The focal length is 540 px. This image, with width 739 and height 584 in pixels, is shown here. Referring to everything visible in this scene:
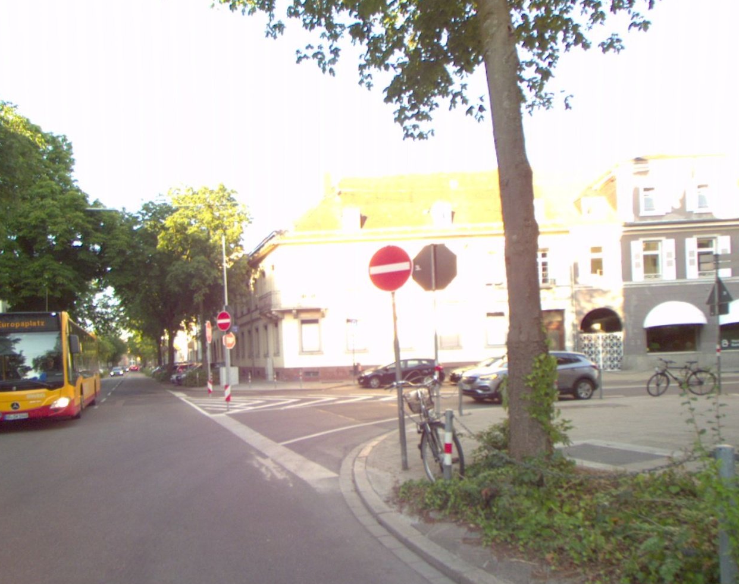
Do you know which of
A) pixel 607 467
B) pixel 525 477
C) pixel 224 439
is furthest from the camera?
pixel 224 439

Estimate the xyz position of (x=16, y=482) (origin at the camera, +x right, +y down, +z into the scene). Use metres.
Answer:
(-5.07, 2.69, 6.94)

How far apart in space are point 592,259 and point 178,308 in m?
30.9

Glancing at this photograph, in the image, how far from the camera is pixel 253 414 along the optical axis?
15523 mm

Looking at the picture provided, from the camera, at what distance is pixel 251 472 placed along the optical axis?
741cm

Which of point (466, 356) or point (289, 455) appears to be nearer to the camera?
point (289, 455)

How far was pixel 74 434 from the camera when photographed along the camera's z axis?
11.9 m

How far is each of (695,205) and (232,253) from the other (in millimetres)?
26458

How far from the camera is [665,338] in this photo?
126 feet

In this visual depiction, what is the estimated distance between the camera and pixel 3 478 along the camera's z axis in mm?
7329

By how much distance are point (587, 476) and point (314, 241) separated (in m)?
26.7

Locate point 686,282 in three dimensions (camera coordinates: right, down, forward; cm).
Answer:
(1754, -25, 3311)

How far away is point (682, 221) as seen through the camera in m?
32.8

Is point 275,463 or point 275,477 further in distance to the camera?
point 275,463

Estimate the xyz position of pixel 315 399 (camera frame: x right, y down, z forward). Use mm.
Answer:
(-2156, 4132, 20106)

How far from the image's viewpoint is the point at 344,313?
32.1 metres

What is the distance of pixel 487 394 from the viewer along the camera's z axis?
16.9 meters

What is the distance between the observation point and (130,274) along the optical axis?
3088 centimetres

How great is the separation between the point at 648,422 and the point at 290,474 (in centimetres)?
701

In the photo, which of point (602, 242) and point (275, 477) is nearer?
point (275, 477)

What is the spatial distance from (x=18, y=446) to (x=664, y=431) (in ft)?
40.7

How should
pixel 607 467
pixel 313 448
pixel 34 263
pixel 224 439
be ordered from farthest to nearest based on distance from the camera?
pixel 34 263
pixel 224 439
pixel 313 448
pixel 607 467

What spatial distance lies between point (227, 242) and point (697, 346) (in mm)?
28319
